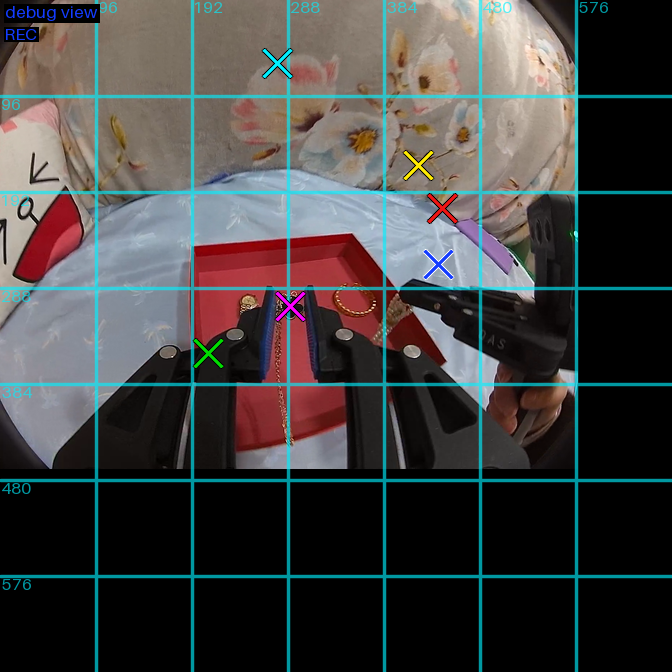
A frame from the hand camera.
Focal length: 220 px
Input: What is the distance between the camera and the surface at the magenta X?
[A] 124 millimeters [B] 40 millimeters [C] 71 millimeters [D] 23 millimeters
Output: A
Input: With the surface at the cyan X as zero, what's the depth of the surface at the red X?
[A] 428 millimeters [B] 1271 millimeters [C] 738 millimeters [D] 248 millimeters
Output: D
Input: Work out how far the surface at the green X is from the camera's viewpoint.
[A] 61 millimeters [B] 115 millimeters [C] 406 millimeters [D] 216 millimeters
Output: A
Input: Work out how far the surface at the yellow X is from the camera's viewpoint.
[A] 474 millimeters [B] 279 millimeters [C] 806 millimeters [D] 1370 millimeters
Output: A
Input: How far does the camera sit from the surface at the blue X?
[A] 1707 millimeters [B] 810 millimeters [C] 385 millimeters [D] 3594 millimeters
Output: C
